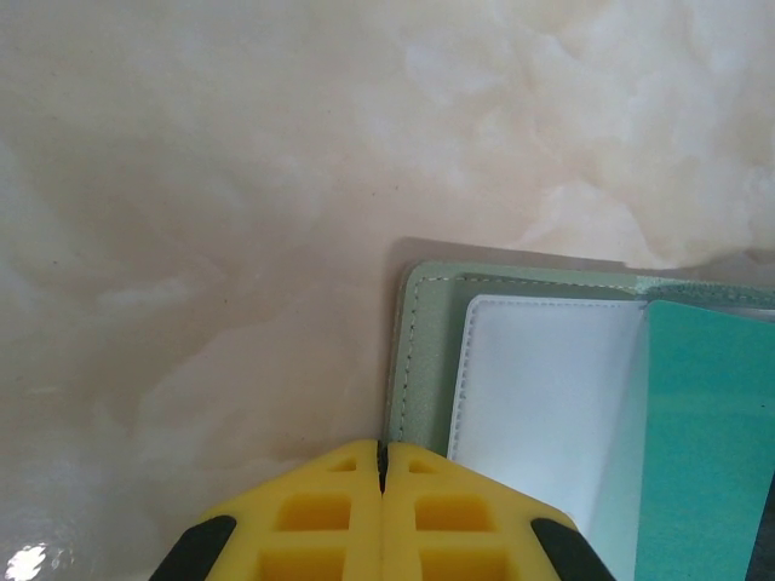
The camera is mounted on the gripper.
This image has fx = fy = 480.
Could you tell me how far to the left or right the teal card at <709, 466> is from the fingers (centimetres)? 7.9 to the right
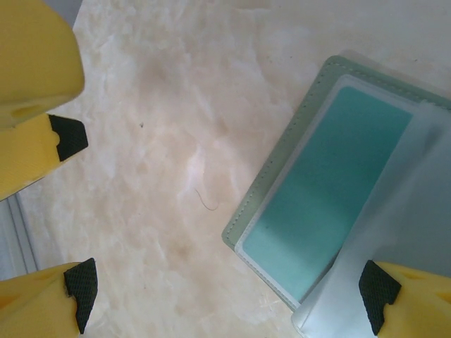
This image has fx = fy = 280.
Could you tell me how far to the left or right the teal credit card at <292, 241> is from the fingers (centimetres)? 2.8 to the right
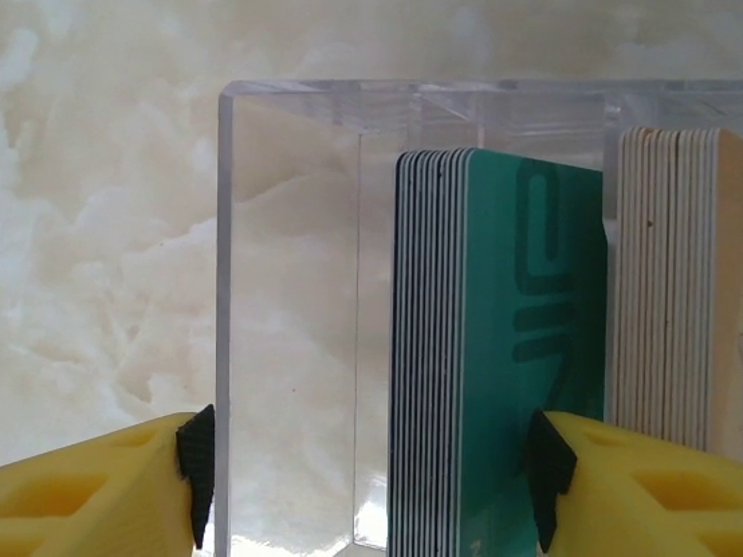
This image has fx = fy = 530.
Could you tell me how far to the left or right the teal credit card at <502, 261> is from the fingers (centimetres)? 2.1 to the right
